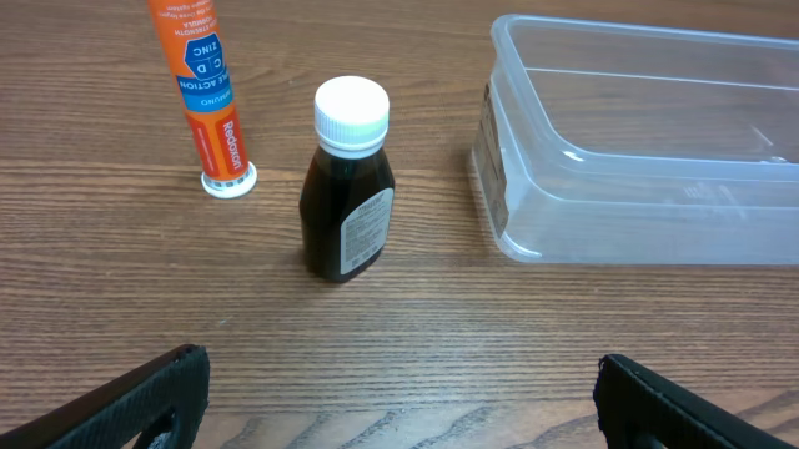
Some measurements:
How far left or right, up or down, and forward or back must the fingertips move to reach the orange tube at pixel (212, 131), in centimeters? Reply in plain English.
Travel 10.3 centimetres to the left, 2.1 centimetres up and 15.0 centimetres forward.
What lateral offset separates the white cap at pixel (351, 101) from the gripper's fingertips, in centimeters? Reply in plain English.
1.9 centimetres to the left or so.
Given the gripper's current pointing direction, how far ahead of the fingertips is the white cap at pixel (351, 101), in centimeters? Reply in plain English.
About 9.1 centimetres along the axis.
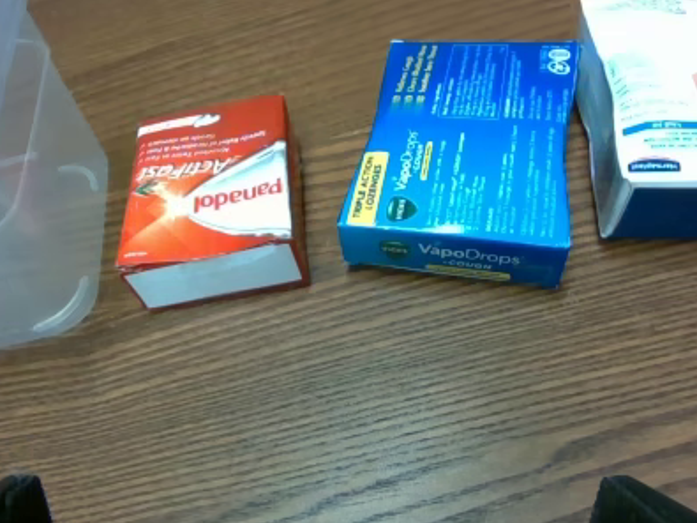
How far left or right, up or down, and forward or back must the fingertips move to reach the blue cardboard medicine box at pixel (454, 205), in centimeters? Reply in plain English.
Travel 5.0 centimetres to the right, 1.7 centimetres up and 12.6 centimetres forward.
What lateral offset separates the red box at pixel (212, 244) from the gripper's fingertips, in centimeters? Reply in plain English.
3.8 centimetres to the left or so.
Given the gripper's current pointing direction, how far ahead of the fingertips is the red box at pixel (212, 244), in centimeters? Reply in plain English.
About 13.2 centimetres along the axis.
